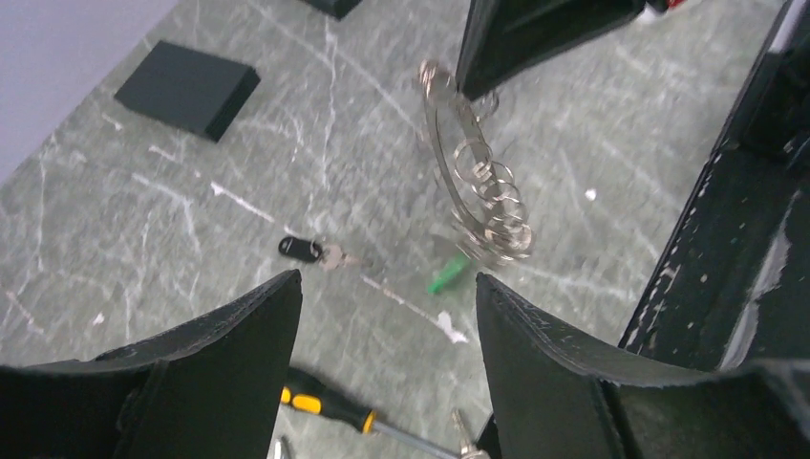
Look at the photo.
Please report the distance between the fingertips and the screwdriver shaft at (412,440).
~22.8 centimetres

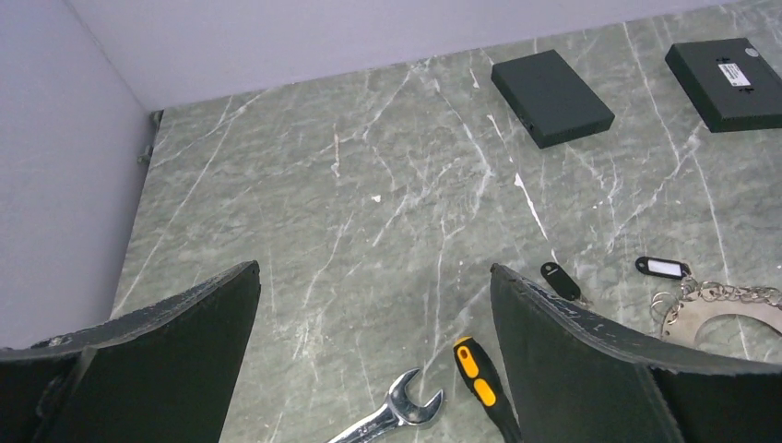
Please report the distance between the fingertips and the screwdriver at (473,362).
~24.4 centimetres

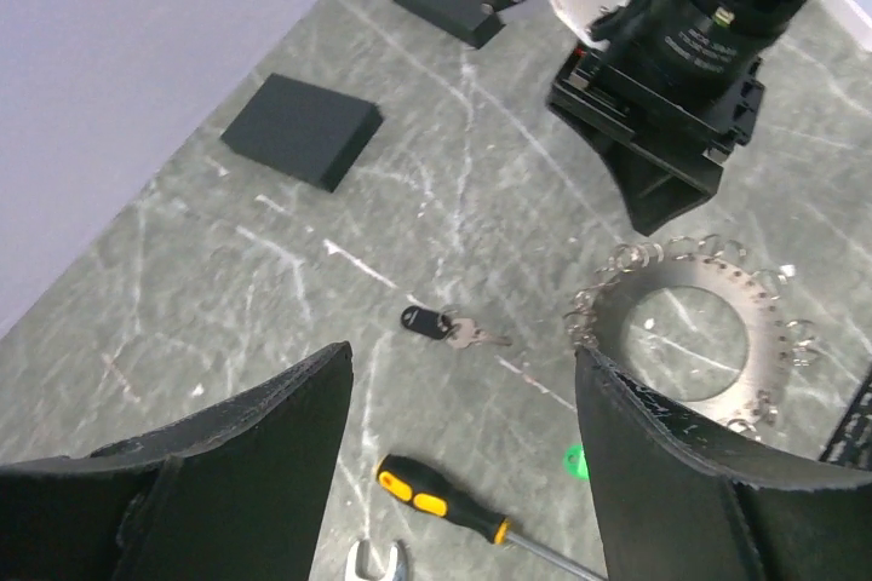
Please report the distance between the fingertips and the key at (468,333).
~27.5 centimetres

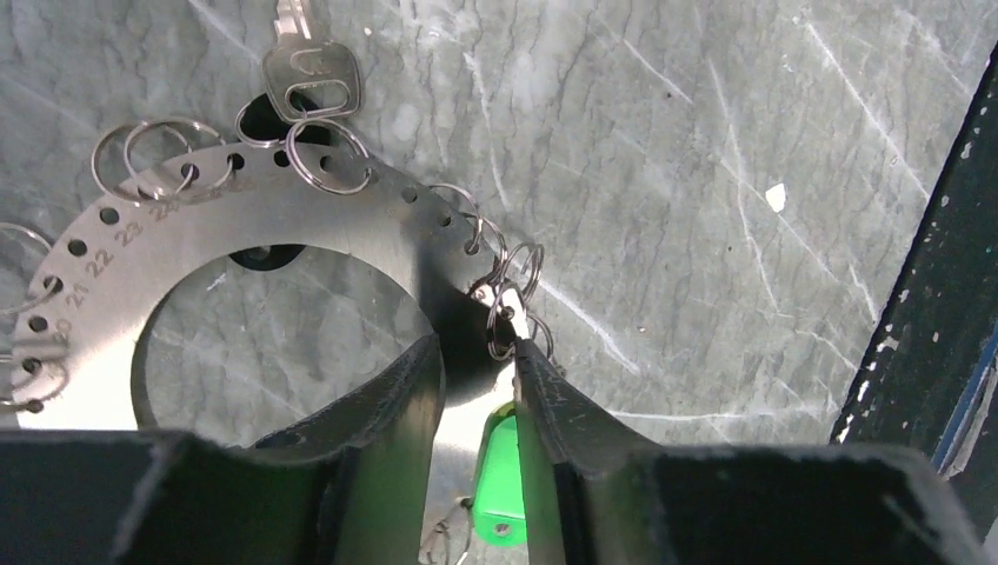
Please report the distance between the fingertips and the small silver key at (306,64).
~9.0 centimetres

